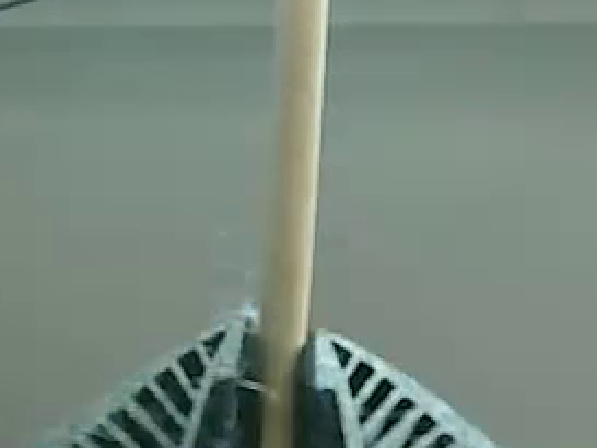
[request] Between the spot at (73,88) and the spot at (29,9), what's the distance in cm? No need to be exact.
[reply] About 5 cm.
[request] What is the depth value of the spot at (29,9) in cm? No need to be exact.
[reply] About 38 cm.
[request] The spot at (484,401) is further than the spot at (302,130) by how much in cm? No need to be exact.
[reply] About 30 cm.
